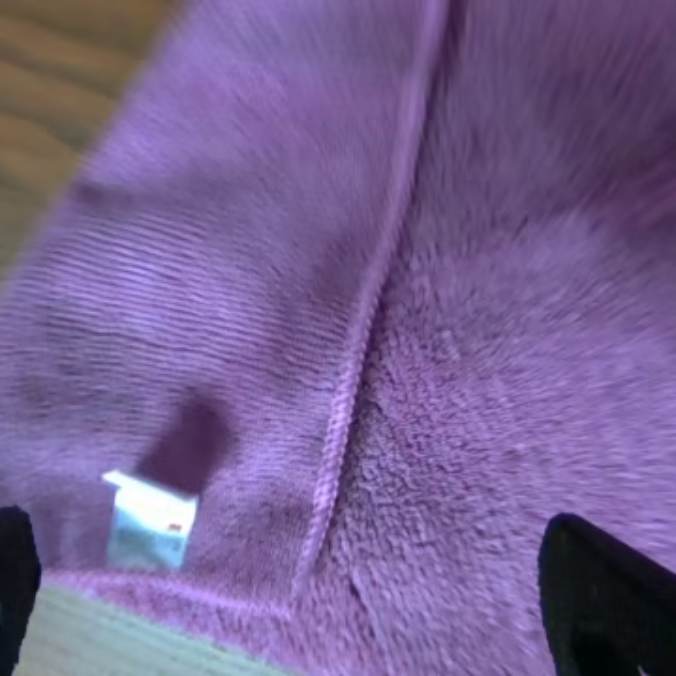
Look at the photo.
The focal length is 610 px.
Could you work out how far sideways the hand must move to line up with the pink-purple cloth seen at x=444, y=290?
4.0 cm right.

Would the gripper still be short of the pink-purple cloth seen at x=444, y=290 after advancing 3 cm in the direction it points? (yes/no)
Yes.

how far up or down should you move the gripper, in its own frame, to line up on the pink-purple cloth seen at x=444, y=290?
1.9 cm up.

